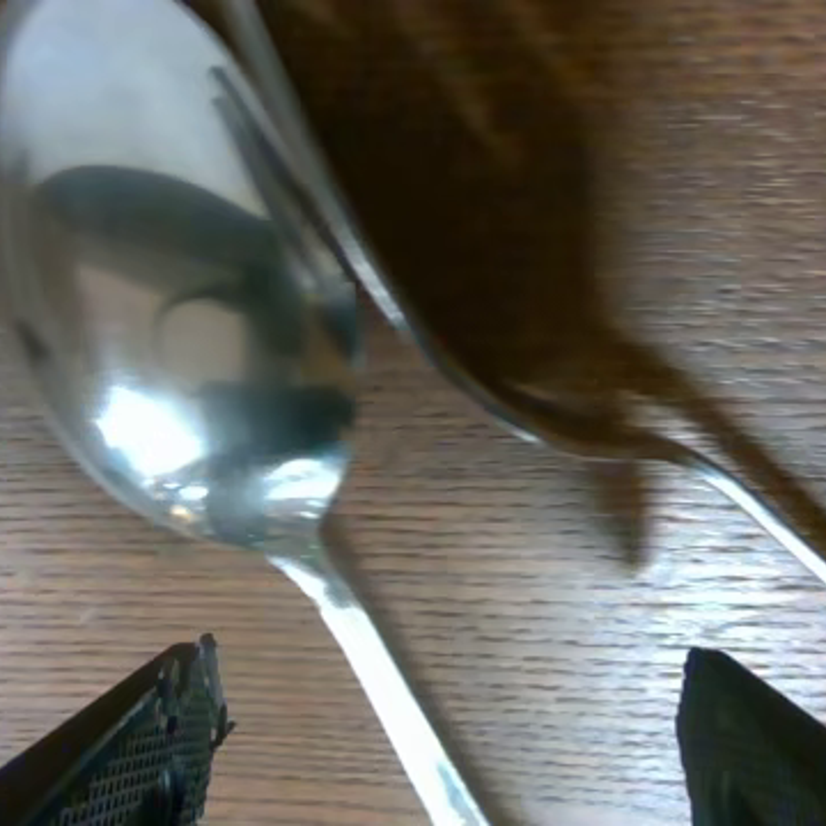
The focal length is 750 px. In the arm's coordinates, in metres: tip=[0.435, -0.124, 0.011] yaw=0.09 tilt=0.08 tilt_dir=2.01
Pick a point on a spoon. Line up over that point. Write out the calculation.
Spoon: pixel (175, 297)
Where the gripper would land: (443, 600)
Gap right in the picture: about -0.030 m
Gap up in the picture: about 0.048 m
Picture right, in the arm's axes = (cos(yaw), sin(yaw)) = (cos(0.09), sin(0.09)) = (0.996, 0.090)
Picture up, in the arm's axes = (-sin(yaw), cos(yaw)) = (-0.090, 0.996)
Move = gap right * picture right + gap up * picture up = -0.030 * (0.996, 0.090) + 0.048 * (-0.090, 0.996) = (-0.034, 0.045) m
Goal = tip + move = (0.435, -0.124) + (-0.034, 0.045) = (0.401, -0.079) m
Length of the move = sqrt((-0.034)^2 + 0.045^2) = 0.056 m
Lined up already (within 0.02 m)? 0.056 >= 0.02, so no
